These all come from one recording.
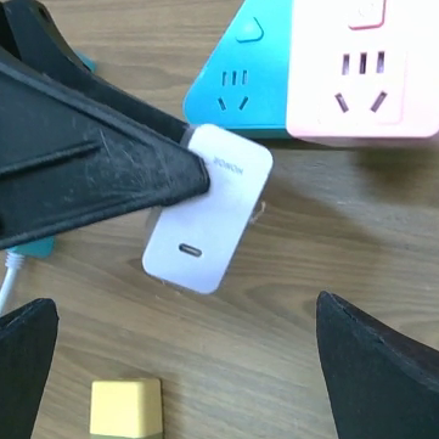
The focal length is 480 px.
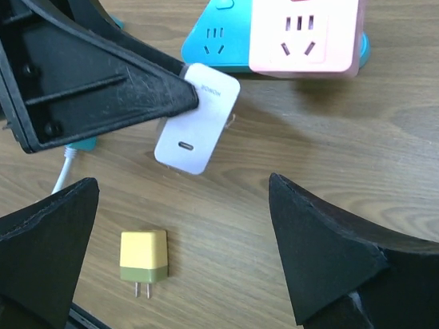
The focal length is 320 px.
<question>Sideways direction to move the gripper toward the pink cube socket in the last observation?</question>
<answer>right</answer>
